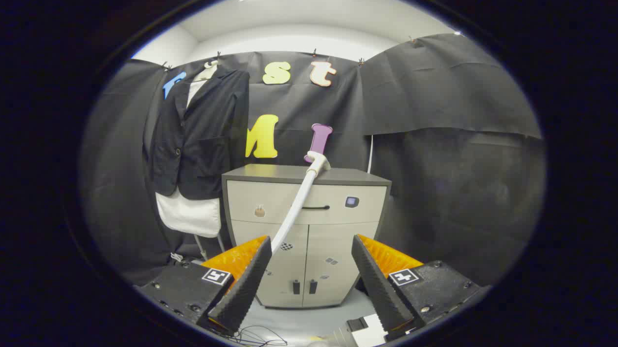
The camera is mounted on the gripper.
Input: distance camera the grey-topped cabinet @ x=307, y=232
In m, please.
Output: 0.489 m
Input: what depth is the garment steamer @ x=303, y=193 at
In m, please.
Output: 0.400 m
Input: Work out how far the white shirt @ x=191, y=216 is from the camera's viewpoint. In m, please.
Output: 0.472 m
Input: Depth estimate for the dark jacket @ x=200, y=133, please. In m, please.
Output: 0.473 m
